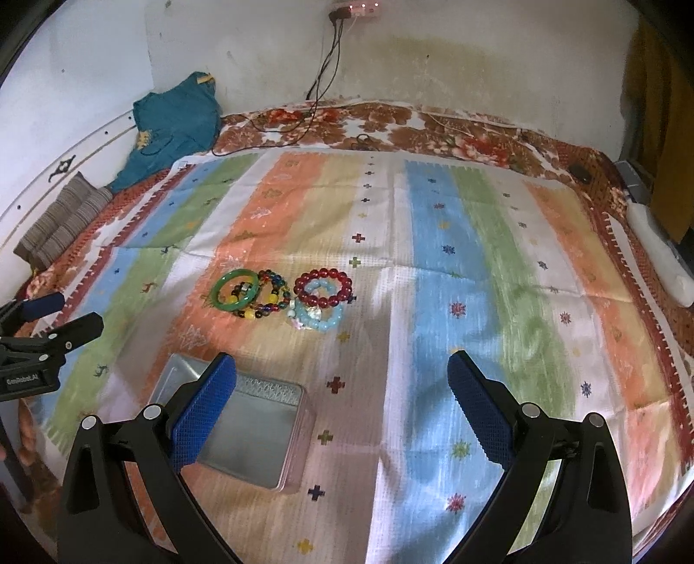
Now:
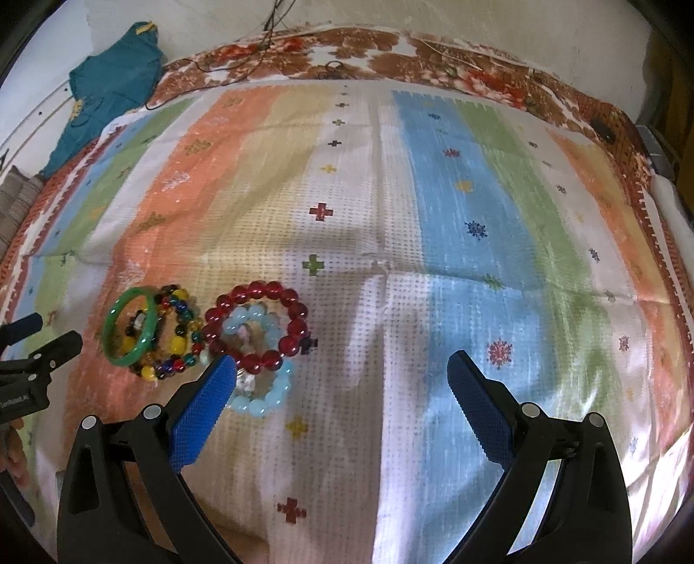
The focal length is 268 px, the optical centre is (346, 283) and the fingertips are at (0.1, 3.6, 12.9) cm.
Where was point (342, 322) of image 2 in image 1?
[370, 288]
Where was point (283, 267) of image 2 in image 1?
[338, 262]
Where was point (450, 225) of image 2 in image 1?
[432, 245]
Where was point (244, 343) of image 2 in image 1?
[316, 296]
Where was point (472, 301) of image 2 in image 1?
[440, 282]
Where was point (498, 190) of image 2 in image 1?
[467, 226]
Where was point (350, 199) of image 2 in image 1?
[375, 232]
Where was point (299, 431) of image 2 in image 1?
[344, 338]
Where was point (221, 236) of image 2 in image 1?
[300, 246]
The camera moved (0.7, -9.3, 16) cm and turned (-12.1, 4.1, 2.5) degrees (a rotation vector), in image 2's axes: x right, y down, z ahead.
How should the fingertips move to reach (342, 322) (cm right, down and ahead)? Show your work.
Same point in image 1: (370, 288)
Lens distortion: small
Corrected for the turn = (370, 288) rotated by (12.1, -4.1, -2.5) degrees = (350, 230)
Parallax in y = 230 - 322 = -92 px
Pixels from centre = 230 - 283 = -53 px
Depth = (focal length * move down - pixels from centre * move ahead) / parallax = (268 * (-9.3) - (-53) * 16) / (-92) = (-2492.4 - (-848)) / (-92) = -1644.4 / (-92) = 17.9 cm
Right of the camera = (x - centre x) * depth / focal length = (342 - 346) * 17.9 / 268 = -0.3 cm
Down from the camera = (y - centre y) * depth / focal length = (322 - 283) * 17.9 / 268 = 2.6 cm
Offset = (right, down, depth) - fingertips = (-0.3, 2.6, 17.9) - (0.1, 3.6, 12.9) = (-0.4, -1.0, 5.0) cm
Between the fingers? no
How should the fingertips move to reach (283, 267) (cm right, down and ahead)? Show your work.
Same point in image 1: (338, 262)
Lens distortion: small
Corrected for the turn = (338, 262) rotated by (12.1, -4.1, -2.5) degrees = (316, 204)
Parallax in y = 204 - 267 = -63 px
Pixels from centre = 204 - 283 = -79 px
Depth = (focal length * move down - pixels from centre * move ahead) / parallax = (268 * (-9.3) - (-79) * 16) / (-63) = (-2492.4 - (-1264)) / (-63) = -1228.4 / (-63) = 19.5 cm
Right of the camera = (x - centre x) * depth / focal length = (283 - 346) * 19.5 / 268 = -4.6 cm
Down from the camera = (y - centre y) * depth / focal length = (267 - 283) * 19.5 / 268 = -1.2 cm
Offset = (right, down, depth) - fingertips = (-4.6, -1.2, 19.5) - (0.1, 3.6, 12.9) = (-4.7, -4.8, 6.6) cm
Between the fingers? no
